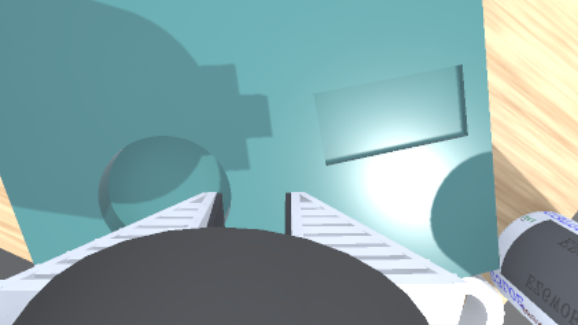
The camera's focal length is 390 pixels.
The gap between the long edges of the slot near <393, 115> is 3 cm.
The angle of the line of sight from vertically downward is 17°.
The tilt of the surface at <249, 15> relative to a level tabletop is 0°.
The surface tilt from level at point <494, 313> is 1°.
